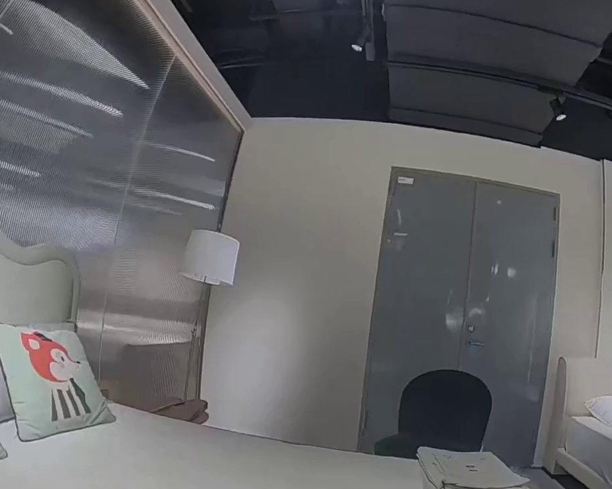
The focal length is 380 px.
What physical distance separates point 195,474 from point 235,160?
301.1cm

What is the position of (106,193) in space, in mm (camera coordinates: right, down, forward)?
(-1135, -333, 2003)

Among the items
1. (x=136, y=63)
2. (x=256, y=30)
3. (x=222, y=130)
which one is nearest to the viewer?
(x=136, y=63)

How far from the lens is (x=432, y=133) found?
3.143 metres

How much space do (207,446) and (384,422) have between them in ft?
6.326

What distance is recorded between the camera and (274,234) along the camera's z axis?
321.3 cm

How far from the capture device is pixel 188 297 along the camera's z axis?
2883 millimetres

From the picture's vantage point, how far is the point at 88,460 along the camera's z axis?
83.8cm

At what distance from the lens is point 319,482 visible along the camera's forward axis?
888 mm

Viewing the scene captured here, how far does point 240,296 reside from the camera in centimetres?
314.2

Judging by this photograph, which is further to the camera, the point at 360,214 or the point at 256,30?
the point at 256,30

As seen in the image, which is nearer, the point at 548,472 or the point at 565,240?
the point at 548,472

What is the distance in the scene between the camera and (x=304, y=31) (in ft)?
11.613

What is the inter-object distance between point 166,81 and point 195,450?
2.259 meters

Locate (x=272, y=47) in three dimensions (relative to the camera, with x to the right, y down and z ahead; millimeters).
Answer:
(-462, -2122, 3824)

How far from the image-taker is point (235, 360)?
118.52 inches

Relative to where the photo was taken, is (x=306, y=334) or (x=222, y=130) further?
(x=222, y=130)

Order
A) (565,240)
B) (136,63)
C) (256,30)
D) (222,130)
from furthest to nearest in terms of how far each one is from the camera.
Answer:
1. (256,30)
2. (222,130)
3. (565,240)
4. (136,63)

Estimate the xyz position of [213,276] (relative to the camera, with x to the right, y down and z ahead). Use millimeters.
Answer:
(-600, 185, 2417)

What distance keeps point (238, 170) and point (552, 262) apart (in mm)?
2853

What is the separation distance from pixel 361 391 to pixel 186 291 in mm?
1564

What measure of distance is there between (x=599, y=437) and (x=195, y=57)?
12.268 feet

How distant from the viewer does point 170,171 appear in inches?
102.63
